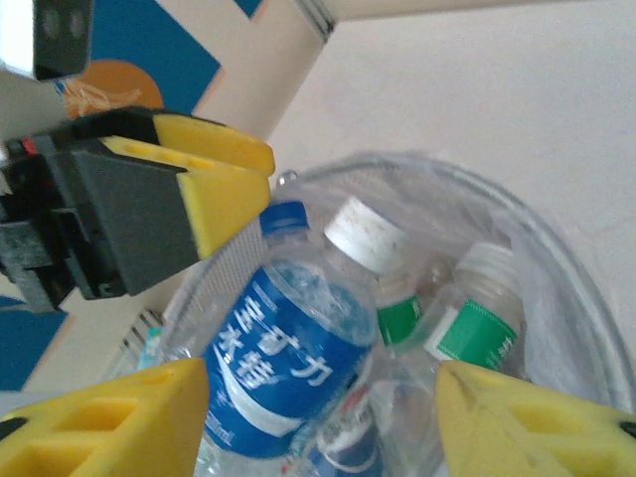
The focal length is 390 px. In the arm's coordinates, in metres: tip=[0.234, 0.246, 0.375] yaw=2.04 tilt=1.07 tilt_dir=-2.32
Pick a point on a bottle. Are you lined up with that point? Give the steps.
Bottle: at (294, 337)
Spot straight below the gripper: (527, 434)
Error right in the picture ~ -0.036 m
Error up in the picture ~ 0.024 m
Picture right, in the arm's axes = (cos(yaw), sin(yaw)) = (cos(2.04), sin(2.04)) = (-0.452, 0.892)
Picture up, in the arm's axes = (-sin(yaw), cos(yaw)) = (-0.892, -0.452)
Move = error right * picture right + error up * picture up = -0.036 * (-0.452, 0.892) + 0.024 * (-0.892, -0.452) = (-0.005, -0.043) m
New position = tip + move = (0.234, 0.246) + (-0.005, -0.043) = (0.229, 0.203) m
Length of the move = sqrt((-0.005)**2 + (-0.043)**2) = 0.043 m
Lined up (within 0.02 m)? 0.043 >= 0.02, so no
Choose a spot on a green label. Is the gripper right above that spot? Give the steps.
Green label: at (471, 335)
Spot straight below the gripper: (527, 434)
Error right in the picture ~ 0.017 m, after correcting for the viewing angle (in raw pixels, the point is left of the landing spot)
Error up in the picture ~ 0.029 m
Picture right, in the arm's axes = (cos(yaw), sin(yaw)) = (cos(2.04), sin(2.04)) = (-0.452, 0.892)
Picture up, in the arm's axes = (-sin(yaw), cos(yaw)) = (-0.892, -0.452)
Move = error right * picture right + error up * picture up = 0.017 * (-0.452, 0.892) + 0.029 * (-0.892, -0.452) = (-0.034, 0.002) m
New position = tip + move = (0.234, 0.246) + (-0.034, 0.002) = (0.200, 0.248) m
Length of the move = sqrt((-0.034)**2 + 0.002**2) = 0.034 m
Lined up (within 0.02 m)? 0.034 >= 0.02, so no
